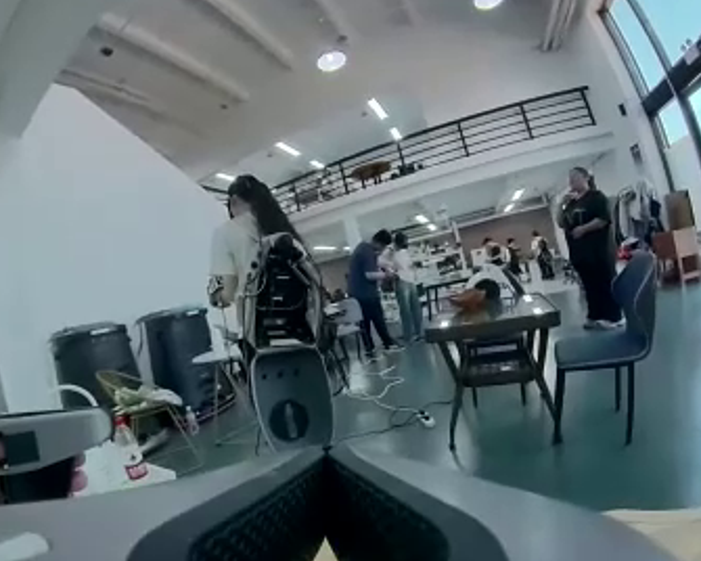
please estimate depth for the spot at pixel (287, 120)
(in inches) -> roughly 261.1 inches
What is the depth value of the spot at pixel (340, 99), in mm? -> roughly 6231 millimeters
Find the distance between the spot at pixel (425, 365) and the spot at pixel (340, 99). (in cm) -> roughly 574.2 centimeters
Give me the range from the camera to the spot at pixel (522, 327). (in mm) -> roughly 1289 millimeters
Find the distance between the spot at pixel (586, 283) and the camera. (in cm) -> roughly 261.1 centimeters
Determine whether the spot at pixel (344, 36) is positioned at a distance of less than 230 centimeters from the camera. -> no
